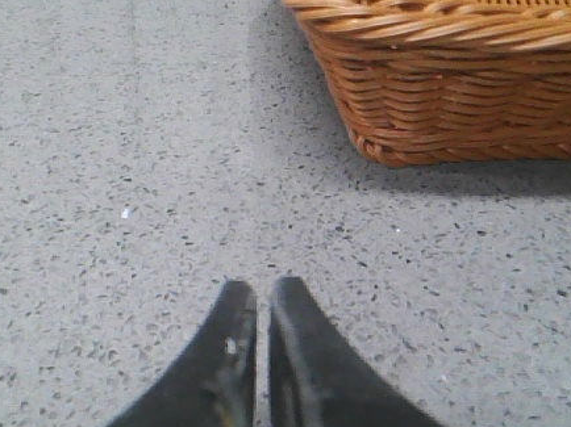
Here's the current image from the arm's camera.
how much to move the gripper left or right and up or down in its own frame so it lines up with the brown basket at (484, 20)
6.3 centimetres right, 4.8 centimetres up.
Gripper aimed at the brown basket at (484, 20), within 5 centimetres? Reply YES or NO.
NO
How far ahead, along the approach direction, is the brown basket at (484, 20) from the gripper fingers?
8.3 centimetres forward.
